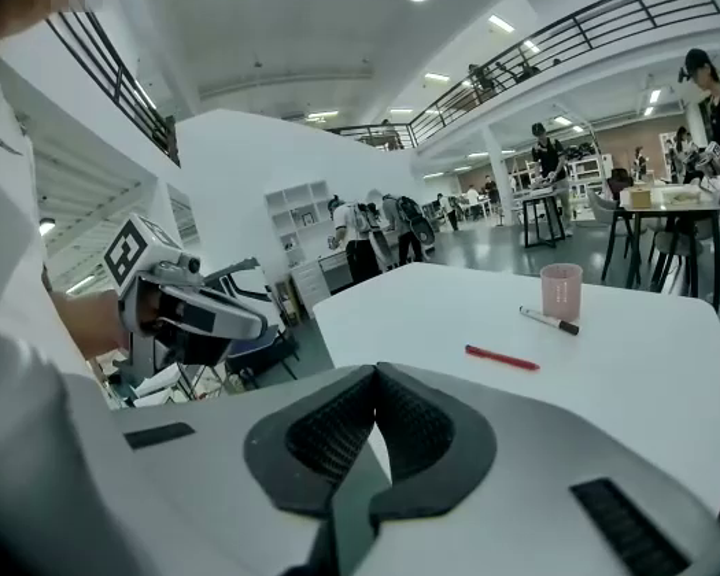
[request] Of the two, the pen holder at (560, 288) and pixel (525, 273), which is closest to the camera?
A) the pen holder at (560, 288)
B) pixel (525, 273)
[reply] A
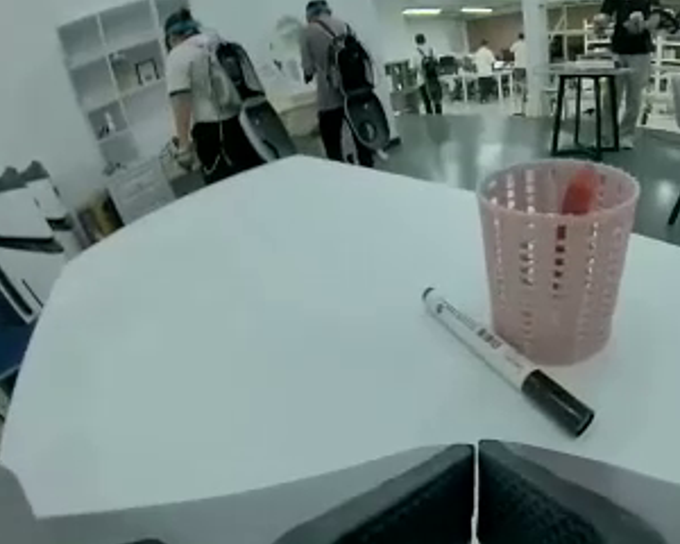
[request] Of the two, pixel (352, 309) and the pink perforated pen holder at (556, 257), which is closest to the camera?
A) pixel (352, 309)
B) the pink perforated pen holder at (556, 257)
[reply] B
